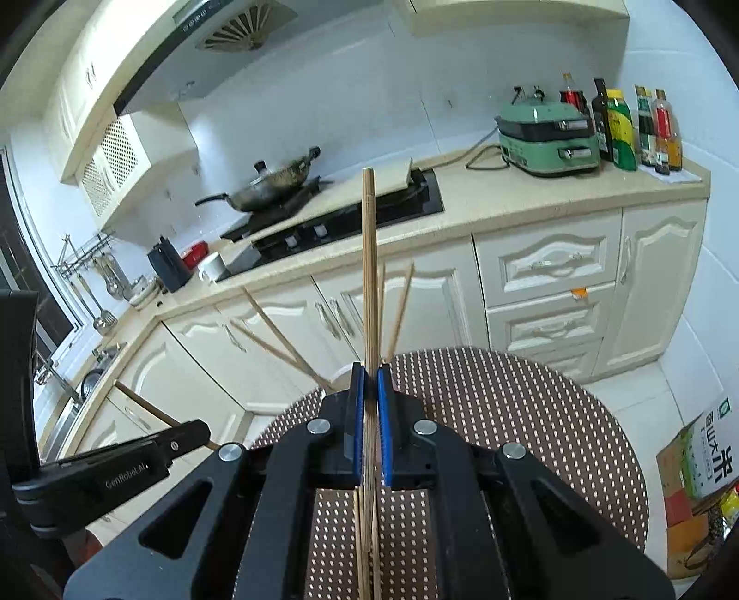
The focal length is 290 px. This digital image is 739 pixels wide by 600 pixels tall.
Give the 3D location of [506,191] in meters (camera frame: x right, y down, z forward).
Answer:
(0.330, -0.261, 0.589)

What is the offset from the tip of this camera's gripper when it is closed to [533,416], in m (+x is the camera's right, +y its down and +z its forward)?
(0.194, 0.101, 0.148)

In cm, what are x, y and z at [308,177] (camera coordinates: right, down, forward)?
(-25.0, -51.2, 108.9)

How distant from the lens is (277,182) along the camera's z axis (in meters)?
0.77

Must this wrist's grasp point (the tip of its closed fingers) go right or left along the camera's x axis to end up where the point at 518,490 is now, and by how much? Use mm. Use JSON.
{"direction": "right", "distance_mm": 34}

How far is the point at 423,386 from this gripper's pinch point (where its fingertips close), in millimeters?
277

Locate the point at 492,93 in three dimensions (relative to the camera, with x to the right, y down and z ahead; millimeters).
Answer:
(444, -748, 752)

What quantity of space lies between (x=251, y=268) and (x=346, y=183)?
1.340 ft

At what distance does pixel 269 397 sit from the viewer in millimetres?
1166

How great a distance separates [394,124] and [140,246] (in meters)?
1.60

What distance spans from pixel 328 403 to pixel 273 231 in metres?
0.76

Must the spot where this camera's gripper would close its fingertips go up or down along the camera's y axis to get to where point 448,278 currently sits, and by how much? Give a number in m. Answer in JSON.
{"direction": "up", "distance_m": 0.089}

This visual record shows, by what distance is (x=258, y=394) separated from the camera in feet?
3.86

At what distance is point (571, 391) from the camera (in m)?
0.28

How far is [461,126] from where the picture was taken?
0.86 m

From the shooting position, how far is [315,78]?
815 mm

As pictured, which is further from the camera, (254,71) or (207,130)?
(207,130)

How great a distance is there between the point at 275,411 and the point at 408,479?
4.520 feet

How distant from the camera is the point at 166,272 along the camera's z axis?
99.2 centimetres

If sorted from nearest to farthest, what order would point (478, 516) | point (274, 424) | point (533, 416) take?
point (478, 516), point (533, 416), point (274, 424)

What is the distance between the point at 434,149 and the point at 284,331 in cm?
84.0

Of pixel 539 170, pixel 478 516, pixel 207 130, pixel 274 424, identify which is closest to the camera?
pixel 478 516

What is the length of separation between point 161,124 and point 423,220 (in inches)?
47.03

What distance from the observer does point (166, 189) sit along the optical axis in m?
1.18

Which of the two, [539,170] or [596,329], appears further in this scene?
[596,329]

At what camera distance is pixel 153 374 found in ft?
2.86

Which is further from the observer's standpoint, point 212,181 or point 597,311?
point 212,181
